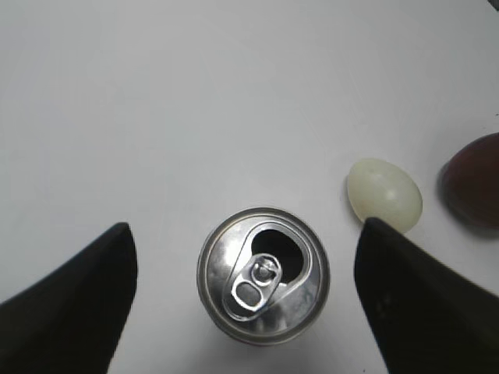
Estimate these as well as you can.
If I'm looking through this camera, how far away is the egg at (383, 192)? Give it in inches. Reply in plain English.

About 9.1 in.

how much left or right till im lined up with the egg at (383, 192)
Give it in inches. Reply in plain English.

Best guess: 3.3 in right.

